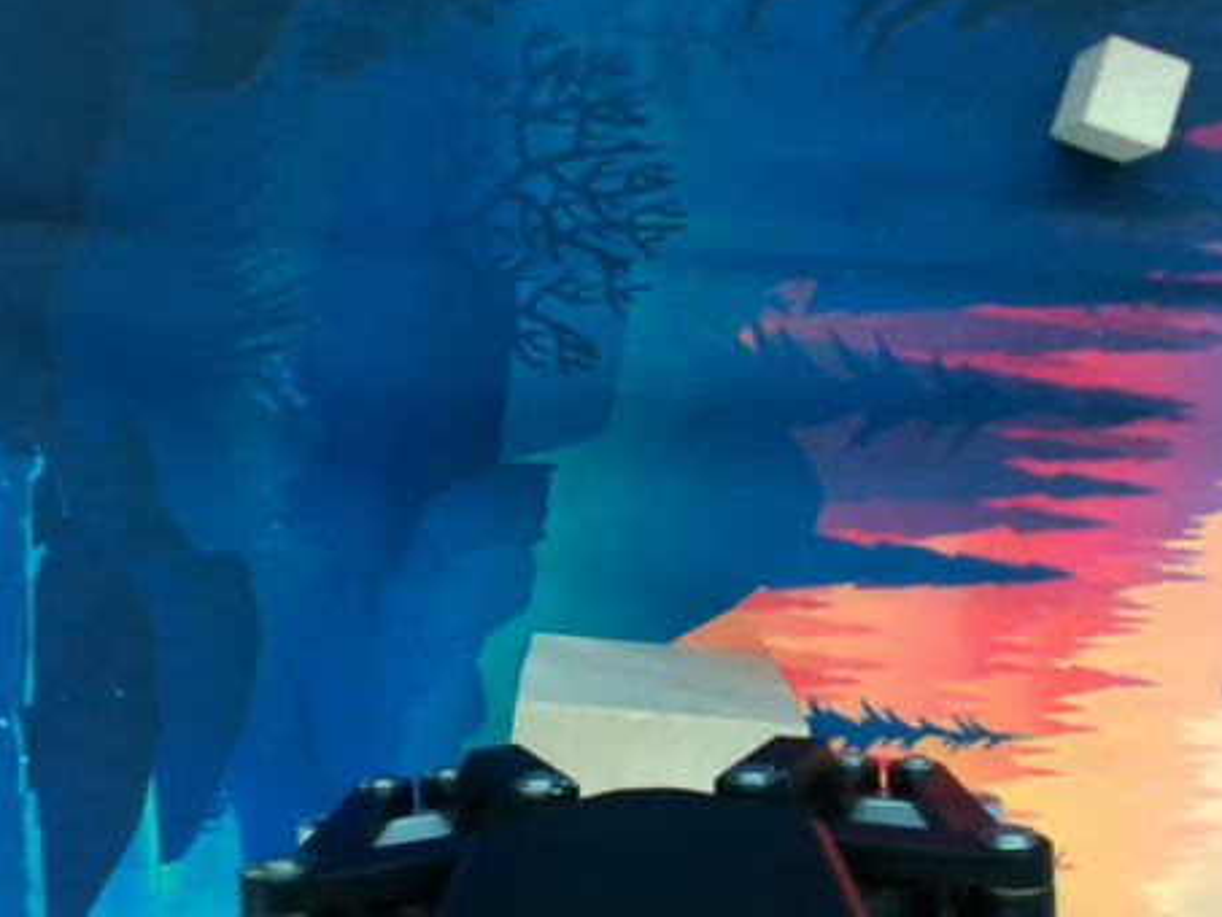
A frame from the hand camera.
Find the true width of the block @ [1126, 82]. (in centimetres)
2.5 centimeters
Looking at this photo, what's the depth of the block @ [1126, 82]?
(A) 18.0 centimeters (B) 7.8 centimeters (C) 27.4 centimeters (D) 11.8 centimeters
C
